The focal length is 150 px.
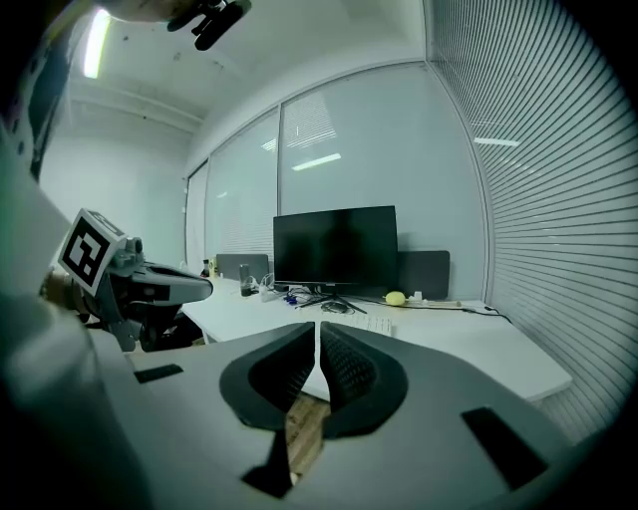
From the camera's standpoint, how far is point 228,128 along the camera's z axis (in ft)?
4.643

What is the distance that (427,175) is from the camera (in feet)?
2.108

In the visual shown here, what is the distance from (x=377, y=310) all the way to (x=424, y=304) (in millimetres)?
238

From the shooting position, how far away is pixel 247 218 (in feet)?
4.069

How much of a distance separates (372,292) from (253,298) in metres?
0.692

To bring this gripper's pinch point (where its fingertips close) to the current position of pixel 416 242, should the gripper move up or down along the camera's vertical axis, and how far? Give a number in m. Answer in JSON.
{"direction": "up", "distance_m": 0.092}

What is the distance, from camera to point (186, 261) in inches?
85.96

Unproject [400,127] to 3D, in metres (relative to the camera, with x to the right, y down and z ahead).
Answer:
(0.469, -0.721, 0.671)

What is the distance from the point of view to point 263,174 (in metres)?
1.140

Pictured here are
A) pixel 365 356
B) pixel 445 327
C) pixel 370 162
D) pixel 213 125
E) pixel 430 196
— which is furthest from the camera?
pixel 213 125

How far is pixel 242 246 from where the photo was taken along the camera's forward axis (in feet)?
4.206

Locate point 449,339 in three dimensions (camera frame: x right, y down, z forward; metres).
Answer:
(0.415, 0.287, 0.353)

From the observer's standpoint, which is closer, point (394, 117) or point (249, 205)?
point (394, 117)

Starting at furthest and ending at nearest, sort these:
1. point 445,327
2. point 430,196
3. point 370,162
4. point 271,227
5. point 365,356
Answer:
point 271,227 > point 370,162 > point 430,196 > point 445,327 > point 365,356

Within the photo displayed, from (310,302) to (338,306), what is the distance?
0.521 feet

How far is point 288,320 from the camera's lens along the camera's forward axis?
1.962 ft

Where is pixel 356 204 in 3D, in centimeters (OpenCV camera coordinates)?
(20.7, -25.9, 82.4)

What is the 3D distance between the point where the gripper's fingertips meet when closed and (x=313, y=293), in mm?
787

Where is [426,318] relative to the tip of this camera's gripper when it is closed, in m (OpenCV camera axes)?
(0.437, 0.223, 0.399)

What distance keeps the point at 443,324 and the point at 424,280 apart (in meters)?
0.254

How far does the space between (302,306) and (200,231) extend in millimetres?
1962

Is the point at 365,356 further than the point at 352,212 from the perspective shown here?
No

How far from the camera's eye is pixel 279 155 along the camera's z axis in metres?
1.065

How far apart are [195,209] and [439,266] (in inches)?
112.82

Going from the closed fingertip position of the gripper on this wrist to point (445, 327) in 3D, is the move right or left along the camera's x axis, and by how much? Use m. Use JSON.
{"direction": "right", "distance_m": 0.463}

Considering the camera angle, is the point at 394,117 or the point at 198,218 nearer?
the point at 394,117

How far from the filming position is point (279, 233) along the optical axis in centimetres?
80.3
